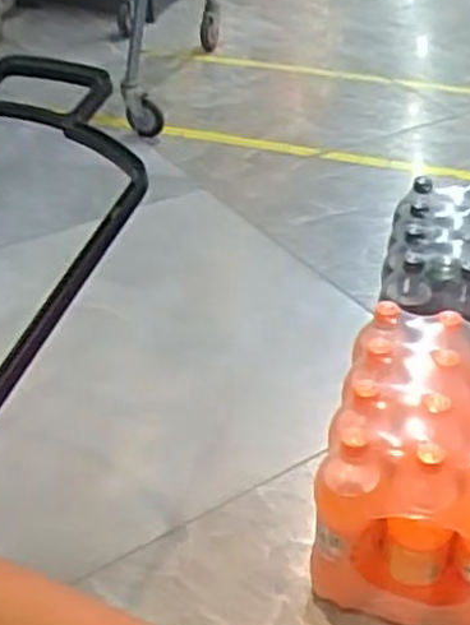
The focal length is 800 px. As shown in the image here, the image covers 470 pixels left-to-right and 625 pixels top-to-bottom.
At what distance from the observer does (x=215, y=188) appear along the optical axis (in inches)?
77.25

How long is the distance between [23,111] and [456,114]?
1800 millimetres

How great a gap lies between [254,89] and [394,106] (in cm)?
43.2

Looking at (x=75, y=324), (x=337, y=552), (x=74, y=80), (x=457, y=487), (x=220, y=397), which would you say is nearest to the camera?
(x=457, y=487)

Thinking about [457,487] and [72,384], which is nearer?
[457,487]

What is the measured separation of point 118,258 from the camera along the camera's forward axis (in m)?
1.610

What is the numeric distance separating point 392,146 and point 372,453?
5.075ft

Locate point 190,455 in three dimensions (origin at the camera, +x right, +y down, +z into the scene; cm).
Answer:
(-6.2, 20.7, 115.8)

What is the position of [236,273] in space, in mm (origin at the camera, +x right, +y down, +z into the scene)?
(6, -76, 1610)

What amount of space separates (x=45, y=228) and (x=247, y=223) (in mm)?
423

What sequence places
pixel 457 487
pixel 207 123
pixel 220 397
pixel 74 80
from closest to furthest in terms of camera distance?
pixel 457 487
pixel 74 80
pixel 220 397
pixel 207 123

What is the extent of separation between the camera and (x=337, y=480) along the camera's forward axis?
0.851 m

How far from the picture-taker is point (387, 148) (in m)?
2.234

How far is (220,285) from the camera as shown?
158.4 cm

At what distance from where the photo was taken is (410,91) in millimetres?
2586

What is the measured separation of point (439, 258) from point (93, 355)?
1.988ft

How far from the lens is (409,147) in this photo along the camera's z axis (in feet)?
7.198

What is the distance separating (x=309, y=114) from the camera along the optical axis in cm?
244.6

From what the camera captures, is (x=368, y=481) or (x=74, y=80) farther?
(x=74, y=80)

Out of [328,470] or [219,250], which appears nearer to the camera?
[328,470]

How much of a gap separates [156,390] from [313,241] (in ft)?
1.878

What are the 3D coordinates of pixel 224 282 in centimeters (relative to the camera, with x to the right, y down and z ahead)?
(-1.9, -5.8, 158.9)

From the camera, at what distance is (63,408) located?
4.105 ft
